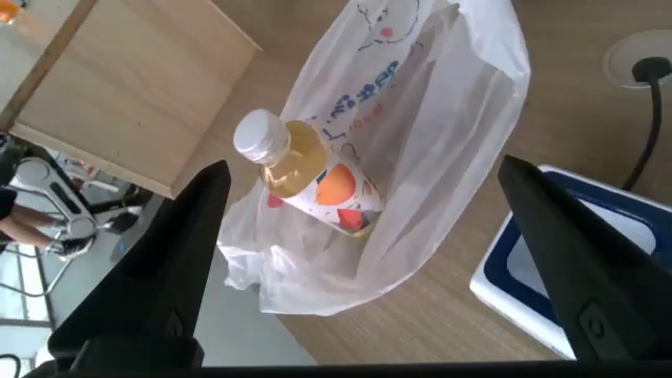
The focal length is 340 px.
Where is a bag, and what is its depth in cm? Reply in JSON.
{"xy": [441, 125], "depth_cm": 35.9}
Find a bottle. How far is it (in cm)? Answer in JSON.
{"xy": [310, 172], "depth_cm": 28.3}
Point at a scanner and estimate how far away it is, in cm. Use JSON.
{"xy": [546, 274], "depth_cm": 9.7}
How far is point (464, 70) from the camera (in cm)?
35.4
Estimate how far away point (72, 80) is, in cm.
50.4
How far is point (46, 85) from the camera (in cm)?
48.8
